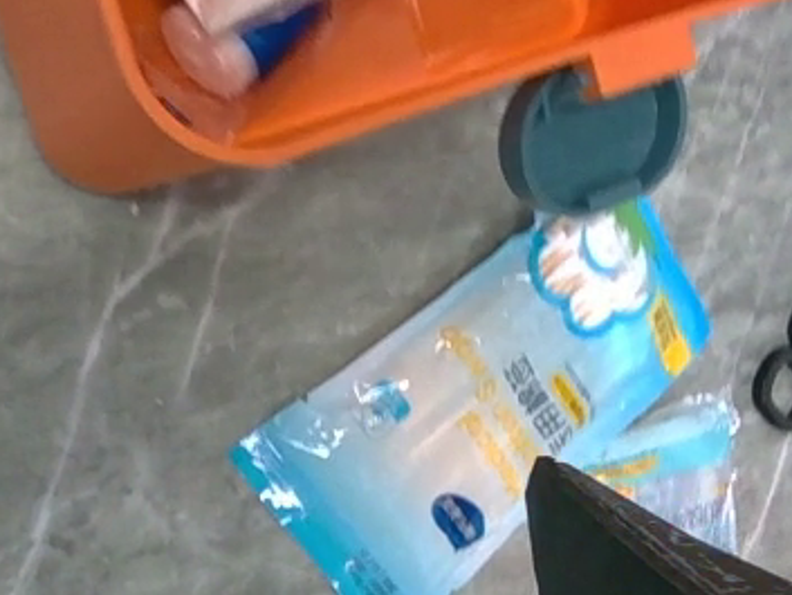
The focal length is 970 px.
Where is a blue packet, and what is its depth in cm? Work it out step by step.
Pixel: (512, 378)
Edges: (308, 550), (672, 251)
Size in pixels = sqrt((672 - 308)**2 + (550 - 251)**2) = 471 px
Actual size ~ 17.3 cm
Distance = focal length * actual size / size in pixels = 970 * 17.3 / 471 = 35.6 cm
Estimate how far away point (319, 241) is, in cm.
31.3
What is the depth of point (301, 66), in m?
0.302
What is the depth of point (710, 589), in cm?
9.2
